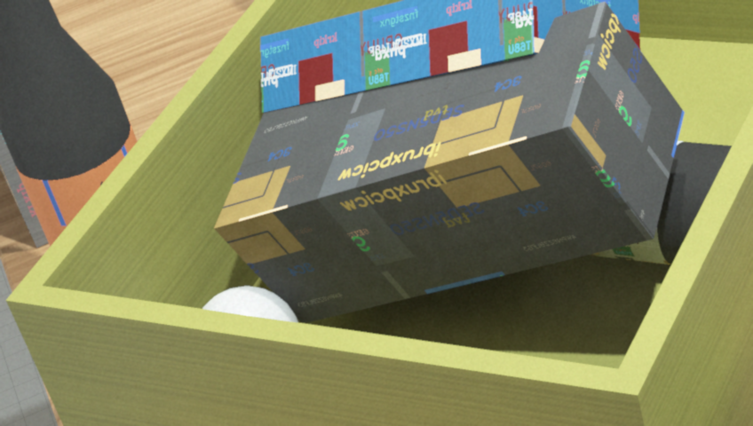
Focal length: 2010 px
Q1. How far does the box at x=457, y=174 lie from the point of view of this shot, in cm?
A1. approximately 88.0 centimeters

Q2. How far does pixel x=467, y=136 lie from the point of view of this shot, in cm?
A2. approximately 88.0 centimeters

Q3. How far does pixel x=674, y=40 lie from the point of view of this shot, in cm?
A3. approximately 113.8 centimeters

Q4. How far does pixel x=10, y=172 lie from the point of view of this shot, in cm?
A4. approximately 110.0 centimeters

